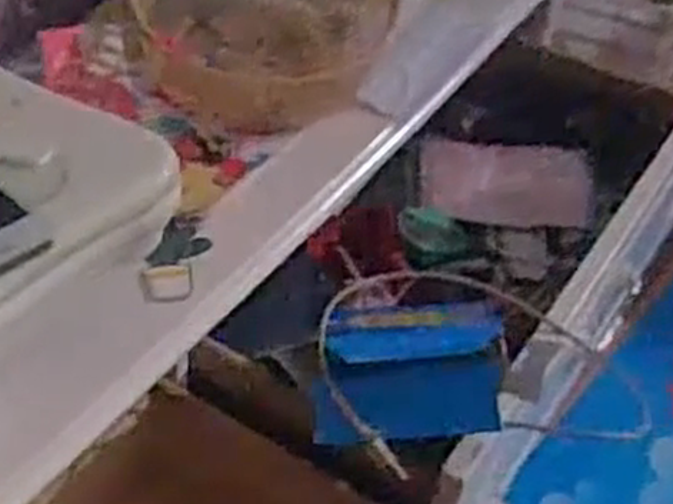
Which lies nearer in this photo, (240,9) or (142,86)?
(142,86)

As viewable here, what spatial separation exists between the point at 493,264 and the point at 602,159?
133 millimetres

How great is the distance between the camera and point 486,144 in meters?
1.025

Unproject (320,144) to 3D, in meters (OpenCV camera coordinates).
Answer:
(-0.013, -0.079, 0.822)

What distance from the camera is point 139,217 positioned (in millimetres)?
580

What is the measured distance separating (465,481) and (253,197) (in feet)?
0.821

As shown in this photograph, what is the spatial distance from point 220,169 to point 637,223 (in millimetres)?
328

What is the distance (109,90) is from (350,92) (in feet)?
0.619

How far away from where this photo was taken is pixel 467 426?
26.51 inches

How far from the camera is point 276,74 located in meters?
0.901

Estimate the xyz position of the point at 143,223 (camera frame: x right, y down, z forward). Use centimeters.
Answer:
(-10.4, -1.6, 58.7)

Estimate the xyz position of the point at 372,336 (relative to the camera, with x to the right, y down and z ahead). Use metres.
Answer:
(0.022, 0.054, 0.715)

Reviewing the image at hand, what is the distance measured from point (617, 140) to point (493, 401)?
1.250 ft

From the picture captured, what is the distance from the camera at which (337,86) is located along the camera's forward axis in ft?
2.864

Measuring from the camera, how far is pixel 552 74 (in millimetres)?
989

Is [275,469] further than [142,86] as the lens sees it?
No

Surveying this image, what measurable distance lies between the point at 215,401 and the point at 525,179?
406 millimetres

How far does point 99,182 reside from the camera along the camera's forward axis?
579 millimetres

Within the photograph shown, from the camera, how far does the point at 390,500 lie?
27.04 inches

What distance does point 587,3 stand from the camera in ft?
3.946

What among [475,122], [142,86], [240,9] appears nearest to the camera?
[142,86]

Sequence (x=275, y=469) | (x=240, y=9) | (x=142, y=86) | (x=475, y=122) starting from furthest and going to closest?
1. (x=475, y=122)
2. (x=240, y=9)
3. (x=142, y=86)
4. (x=275, y=469)
